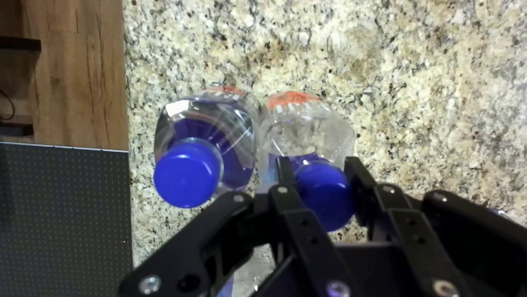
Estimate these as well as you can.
Distance between the blue cap @ x=187, y=172 and the bottle @ x=206, y=139 please
Give it in cm. Tell me briefly.
Answer: As the crow flies, the blue cap @ x=187, y=172 to the bottle @ x=206, y=139 is 3.0 centimetres.
In the real world, how wide is the blue cap @ x=187, y=172 (cm)? Tell me briefly.
Answer: The true width of the blue cap @ x=187, y=172 is 3.0 centimetres.
Give me the range from the camera to the bottle @ x=206, y=139. Give it in cm. Tell me briefly.
Answer: From the lens, the bottle @ x=206, y=139 is about 16.2 centimetres away.
